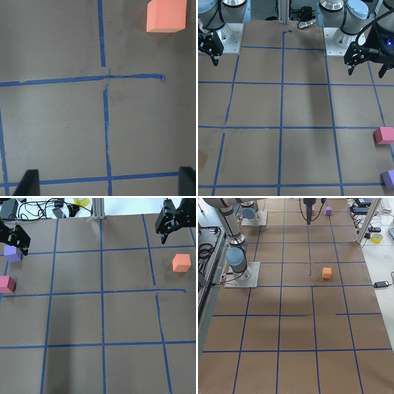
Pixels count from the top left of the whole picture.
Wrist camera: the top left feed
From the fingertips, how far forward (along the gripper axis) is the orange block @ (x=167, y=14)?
11.7 inches
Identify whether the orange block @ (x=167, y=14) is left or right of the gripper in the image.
right
